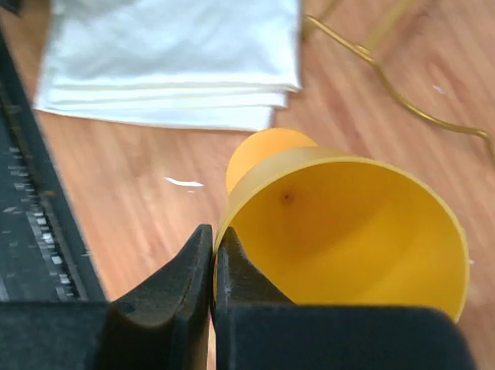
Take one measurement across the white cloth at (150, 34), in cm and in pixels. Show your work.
Actual size ~ 23.4 cm
Edges: (50, 33), (298, 37)
Size in the image = sqrt((298 - 50)**2 + (37 - 33)**2) = 248 px
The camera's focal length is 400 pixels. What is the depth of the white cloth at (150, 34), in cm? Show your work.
Depth = focal length * actual size / size in the image = 400 * 23.4 / 248 = 37.7 cm
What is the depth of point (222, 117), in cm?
35.7
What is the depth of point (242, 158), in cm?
27.5
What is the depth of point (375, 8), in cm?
36.2
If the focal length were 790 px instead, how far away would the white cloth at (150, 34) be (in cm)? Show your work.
Depth = focal length * actual size / size in the image = 790 * 23.4 / 248 = 74.5 cm
